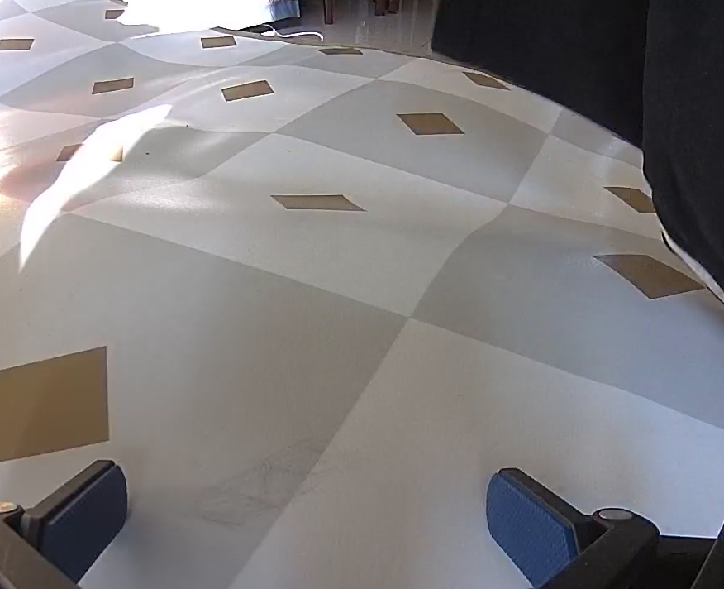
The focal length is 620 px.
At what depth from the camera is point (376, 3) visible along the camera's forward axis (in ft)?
8.116

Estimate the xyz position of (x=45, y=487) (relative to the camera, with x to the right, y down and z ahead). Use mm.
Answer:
(-87, 53, 149)

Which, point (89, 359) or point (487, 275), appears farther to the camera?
point (487, 275)

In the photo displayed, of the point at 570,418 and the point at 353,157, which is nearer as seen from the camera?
the point at 570,418

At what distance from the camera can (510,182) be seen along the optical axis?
0.409m

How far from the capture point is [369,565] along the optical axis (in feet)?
0.462

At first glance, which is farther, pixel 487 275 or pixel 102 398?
pixel 487 275

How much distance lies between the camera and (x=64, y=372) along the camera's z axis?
0.611ft

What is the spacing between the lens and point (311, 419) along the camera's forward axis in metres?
0.179

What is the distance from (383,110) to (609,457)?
14.76 inches

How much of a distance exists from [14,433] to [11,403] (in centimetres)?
1.3

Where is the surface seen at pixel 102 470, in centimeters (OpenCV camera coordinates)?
(-5.4, 3.6, 11.7)

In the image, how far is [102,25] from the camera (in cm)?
70.5

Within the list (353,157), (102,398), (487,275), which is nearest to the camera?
(102,398)

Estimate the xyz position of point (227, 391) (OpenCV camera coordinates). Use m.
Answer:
(-0.041, 0.030, 0.186)

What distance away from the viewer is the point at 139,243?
0.251 metres

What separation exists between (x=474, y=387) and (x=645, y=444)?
0.195 feet

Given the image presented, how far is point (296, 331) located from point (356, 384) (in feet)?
0.105

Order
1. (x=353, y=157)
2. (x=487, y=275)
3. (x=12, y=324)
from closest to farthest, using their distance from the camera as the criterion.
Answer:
(x=12, y=324) < (x=487, y=275) < (x=353, y=157)

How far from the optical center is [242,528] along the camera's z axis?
0.481ft

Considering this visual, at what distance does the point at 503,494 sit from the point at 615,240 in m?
0.211

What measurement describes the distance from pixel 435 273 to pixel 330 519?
4.73 inches

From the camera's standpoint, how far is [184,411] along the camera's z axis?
17.8 centimetres
